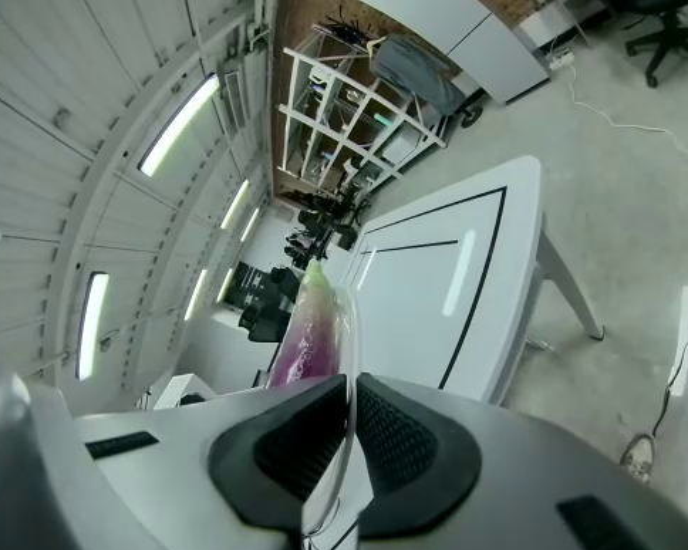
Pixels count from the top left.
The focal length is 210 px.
Q1. What's the z-distance of the point at (468, 202) from the camera, in m? Leave out the unit.
A1. 0.29

Q2. camera to the point at (233, 191) longer than camera to the point at (421, 230)?
A2. Yes.

Q3. Tell me: the point at (394, 76) or the point at (320, 87), which is nearer the camera?
A3. point at (394, 76)

Q4. need distance the point at (421, 230) to the point at (233, 191)
[m] Leave out the unit.
A4. 5.08

Q5. Who is nearer to the camera, the point at (240, 128) or the point at (420, 269)?
A5. point at (420, 269)

Q6. what's the real distance the point at (240, 128) to the point at (320, 87)
[m] Leave out the unit.
A6. 1.65

